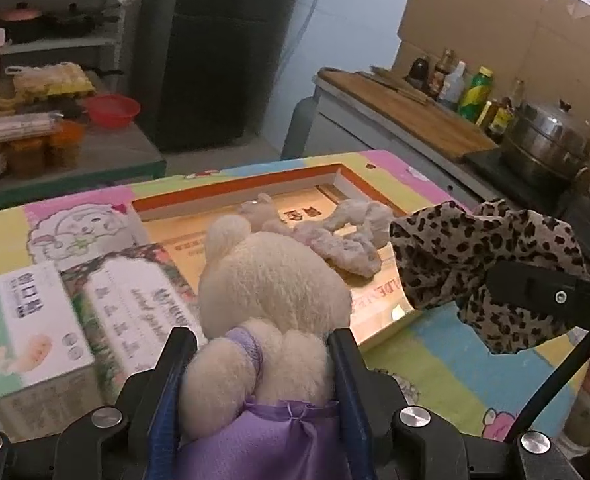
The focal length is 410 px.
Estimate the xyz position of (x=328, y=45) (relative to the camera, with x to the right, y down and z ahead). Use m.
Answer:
(0.185, -1.001, 1.941)

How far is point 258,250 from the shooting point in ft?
0.383

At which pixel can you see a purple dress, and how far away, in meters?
(266, 467), 0.084 meters

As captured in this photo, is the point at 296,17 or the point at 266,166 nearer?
the point at 266,166

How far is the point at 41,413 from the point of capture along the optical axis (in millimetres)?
189

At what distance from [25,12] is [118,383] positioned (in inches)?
77.85

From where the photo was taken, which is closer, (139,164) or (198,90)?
(139,164)

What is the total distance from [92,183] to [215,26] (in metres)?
1.260

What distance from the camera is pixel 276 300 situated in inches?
4.39

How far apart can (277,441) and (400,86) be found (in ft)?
5.079

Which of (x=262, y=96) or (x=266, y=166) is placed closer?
(x=266, y=166)

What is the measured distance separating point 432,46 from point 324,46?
655 mm

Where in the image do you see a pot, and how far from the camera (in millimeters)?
[547,138], 928 millimeters

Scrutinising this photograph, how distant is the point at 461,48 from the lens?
4.658 feet

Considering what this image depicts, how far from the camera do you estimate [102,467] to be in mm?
61

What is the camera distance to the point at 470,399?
331 mm

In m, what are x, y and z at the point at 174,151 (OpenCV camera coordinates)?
(-0.655, -0.483, 2.139)

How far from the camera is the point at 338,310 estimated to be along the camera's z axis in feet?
0.399

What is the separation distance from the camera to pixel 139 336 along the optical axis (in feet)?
0.747
